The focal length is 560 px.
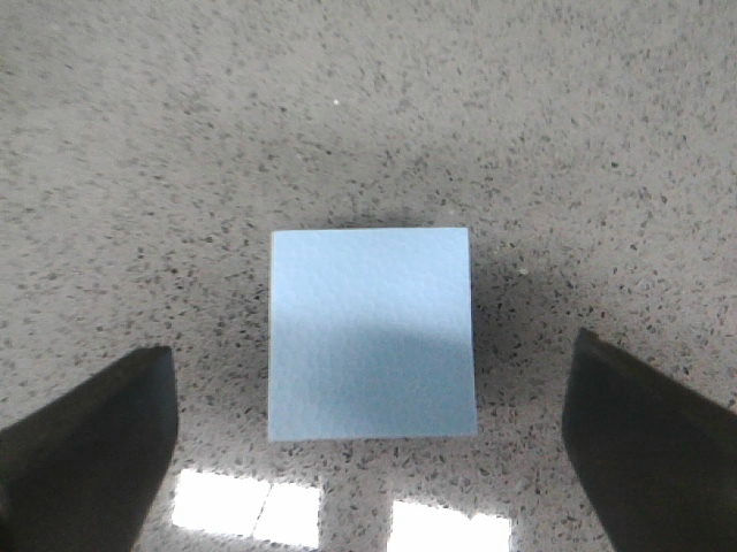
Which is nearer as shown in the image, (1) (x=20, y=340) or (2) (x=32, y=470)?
(2) (x=32, y=470)

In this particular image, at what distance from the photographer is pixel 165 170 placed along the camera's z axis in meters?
0.24

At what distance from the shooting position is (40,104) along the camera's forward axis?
0.801 feet

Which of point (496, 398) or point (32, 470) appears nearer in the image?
point (32, 470)

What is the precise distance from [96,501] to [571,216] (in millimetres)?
209

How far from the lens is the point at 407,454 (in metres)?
0.22

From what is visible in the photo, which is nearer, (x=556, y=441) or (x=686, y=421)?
(x=686, y=421)

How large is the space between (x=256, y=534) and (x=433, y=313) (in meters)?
0.11

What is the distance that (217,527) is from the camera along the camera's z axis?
21.0cm

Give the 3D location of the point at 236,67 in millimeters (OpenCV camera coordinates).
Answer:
(-58, -81, 250)

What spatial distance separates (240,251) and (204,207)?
0.02 meters

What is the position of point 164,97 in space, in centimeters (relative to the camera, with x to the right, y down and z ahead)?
(-8.9, -6.6, 24.6)

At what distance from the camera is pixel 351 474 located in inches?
8.46

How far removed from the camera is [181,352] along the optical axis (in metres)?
0.22

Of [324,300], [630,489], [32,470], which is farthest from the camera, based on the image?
[324,300]

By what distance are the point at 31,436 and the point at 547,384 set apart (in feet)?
0.64

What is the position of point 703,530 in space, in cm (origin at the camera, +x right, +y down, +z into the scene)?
(4.1, 3.4, 6.9)

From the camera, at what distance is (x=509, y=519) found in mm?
212

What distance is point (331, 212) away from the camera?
0.24 meters

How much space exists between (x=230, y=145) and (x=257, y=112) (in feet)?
0.06

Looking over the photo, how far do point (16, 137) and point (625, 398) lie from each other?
0.832ft

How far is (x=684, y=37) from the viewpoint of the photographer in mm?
258

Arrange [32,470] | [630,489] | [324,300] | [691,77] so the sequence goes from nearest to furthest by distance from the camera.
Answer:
[32,470]
[630,489]
[324,300]
[691,77]
